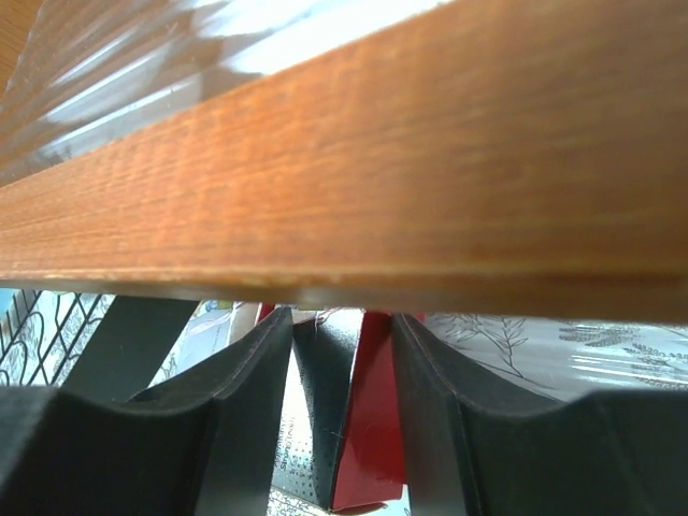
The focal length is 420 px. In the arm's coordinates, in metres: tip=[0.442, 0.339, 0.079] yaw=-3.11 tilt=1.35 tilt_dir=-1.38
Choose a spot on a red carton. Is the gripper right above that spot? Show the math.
Red carton: pixel (368, 429)
Going straight down, the gripper lands at: (340, 317)
Gap right in the image ≈ 0.008 m
Gap up in the image ≈ -0.037 m
Image right, in the arm's axes = (cos(yaw), sin(yaw)) = (cos(-3.11), sin(-3.11)) = (-1.000, -0.032)
Image up, in the arm's axes = (-sin(yaw), cos(yaw)) = (0.032, -1.000)
Move = gap right × image right + gap up × image up = 0.008 × (-1.000, -0.032) + (-0.037) × (0.032, -1.000) = (-0.009, 0.037) m
New position = tip + move = (0.442, 0.339) + (-0.009, 0.037) = (0.433, 0.376) m
Length of the move = √((-0.009)² + 0.037²) = 0.038 m
Lined up (within 0.02 m)? 0.038 ≥ 0.02, so no
